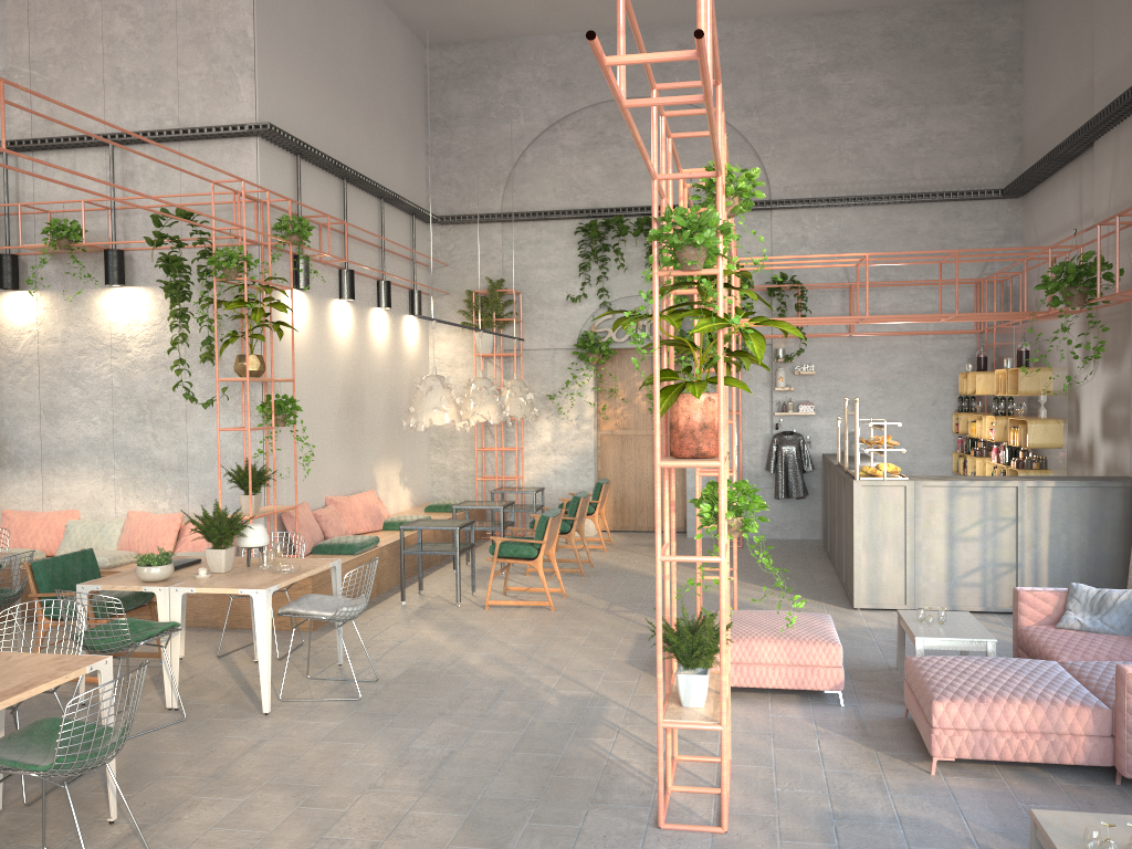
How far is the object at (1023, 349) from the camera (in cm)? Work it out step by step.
Opposite edges: (1023, 335), (1022, 366)
True size ≈ 33.3 cm
Apparent size = sqrt((1023 - 1022)^2 + (366 - 335)^2) = 31 px
Focal length ≈ 980 px
Depth = focal length * true size / apparent size = 980 * 33.3 / 31 = 1052.7 cm
